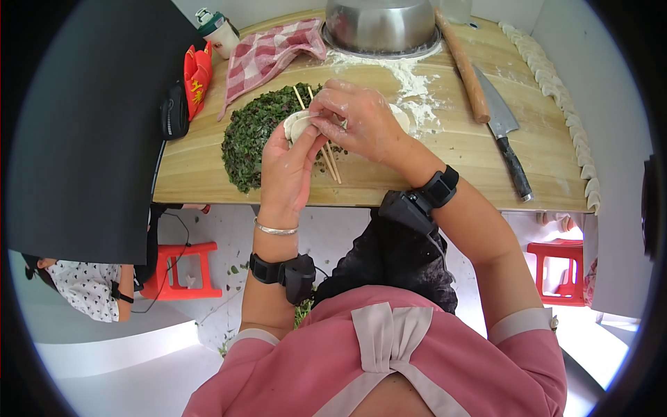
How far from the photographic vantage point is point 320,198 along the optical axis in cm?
32.9

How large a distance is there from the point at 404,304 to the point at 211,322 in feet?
4.448

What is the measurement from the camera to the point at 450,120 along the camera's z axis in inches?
12.03

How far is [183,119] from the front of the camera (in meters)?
0.407

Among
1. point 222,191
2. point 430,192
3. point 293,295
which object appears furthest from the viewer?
point 222,191

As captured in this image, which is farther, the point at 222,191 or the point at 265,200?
the point at 222,191

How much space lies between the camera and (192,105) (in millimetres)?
388

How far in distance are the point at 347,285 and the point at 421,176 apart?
311 millimetres

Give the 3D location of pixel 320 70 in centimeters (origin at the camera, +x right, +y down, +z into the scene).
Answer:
(-2.4, -28.5, 37.5)

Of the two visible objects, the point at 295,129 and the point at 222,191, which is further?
the point at 222,191

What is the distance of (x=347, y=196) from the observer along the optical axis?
1.058ft

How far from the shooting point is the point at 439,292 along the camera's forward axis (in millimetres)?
391

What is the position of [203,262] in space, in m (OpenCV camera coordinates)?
(-0.713, 0.298, 1.009)

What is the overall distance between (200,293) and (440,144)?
4.106 feet

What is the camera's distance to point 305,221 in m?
1.072

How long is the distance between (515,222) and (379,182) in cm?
105.7

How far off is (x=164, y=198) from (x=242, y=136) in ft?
0.960

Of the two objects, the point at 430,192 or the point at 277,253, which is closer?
the point at 430,192

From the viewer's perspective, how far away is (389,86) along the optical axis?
0.338 meters

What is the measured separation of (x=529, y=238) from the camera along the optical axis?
31.19 inches

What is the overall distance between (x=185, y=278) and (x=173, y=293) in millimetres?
452

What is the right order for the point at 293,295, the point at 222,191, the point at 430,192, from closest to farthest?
the point at 430,192, the point at 293,295, the point at 222,191

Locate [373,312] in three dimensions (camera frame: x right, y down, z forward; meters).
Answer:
(0.055, 0.142, 0.264)
